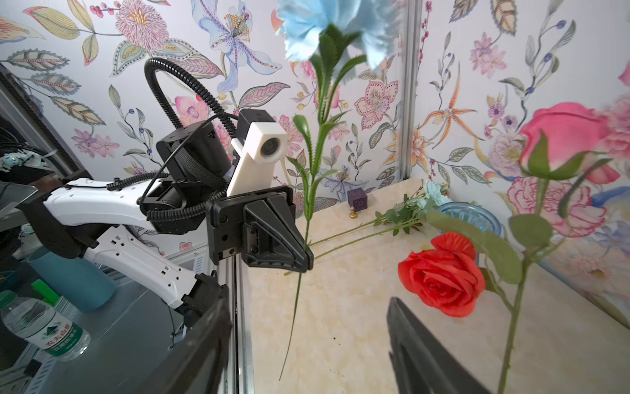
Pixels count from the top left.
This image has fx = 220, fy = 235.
> Which has the larger depth value, pixel (x=497, y=205) or pixel (x=554, y=141)?
Pixel (x=497, y=205).
> Which is closer to the camera if you compare pixel (x=203, y=280) and pixel (x=65, y=201)?
Pixel (x=65, y=201).
> Estimate the true distance between pixel (x=65, y=201) and pixel (x=183, y=31). A rough figure will do. Spell it out.
Forty-four centimetres.
> Would you say pixel (x=183, y=31) sits under 90 centimetres away from the camera? Yes or no?
Yes.
> Report the point-to-point distance between pixel (x=78, y=98) and pixel (x=497, y=205). A rough figure will do. Spell it out.
One hundred ten centimetres.
> What is the depth value of pixel (x=78, y=98)? A rough figure will do. Spell it out.
Fifty-four centimetres.
> Work out how far pixel (x=53, y=56) is from the camera's viewpoint. A rough figure will do. Spell it out.
Forty-nine centimetres.
> Roughly how far is pixel (x=53, y=56) from pixel (x=203, y=280) in the actual scene? A rough figure will do. Spell it out.
Fifty-eight centimetres.
